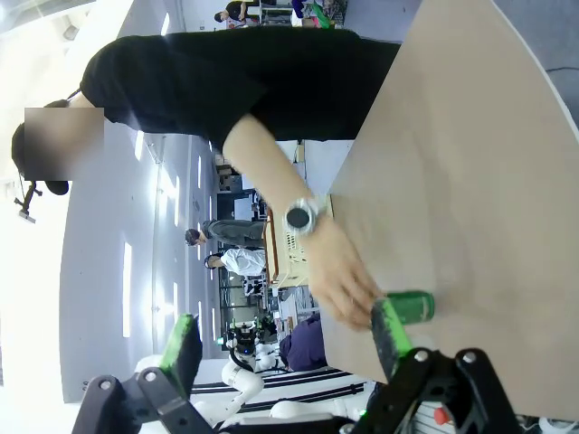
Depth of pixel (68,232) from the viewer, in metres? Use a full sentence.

Pixel (68,232) has a depth from the camera of 2.520 m.

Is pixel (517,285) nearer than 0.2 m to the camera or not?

no

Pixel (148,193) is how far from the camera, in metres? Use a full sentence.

Pixel (148,193) lies at roughly 4.363 m from the camera.

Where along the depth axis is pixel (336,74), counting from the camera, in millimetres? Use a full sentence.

In this image, the depth of pixel (336,74) is roughly 720 mm.

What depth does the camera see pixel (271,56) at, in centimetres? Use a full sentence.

Pixel (271,56) has a depth from the camera of 66.6 cm.

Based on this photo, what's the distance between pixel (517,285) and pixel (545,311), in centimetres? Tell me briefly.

Straight-line distance, pixel (517,285) to pixel (545,311): 5.3 cm.

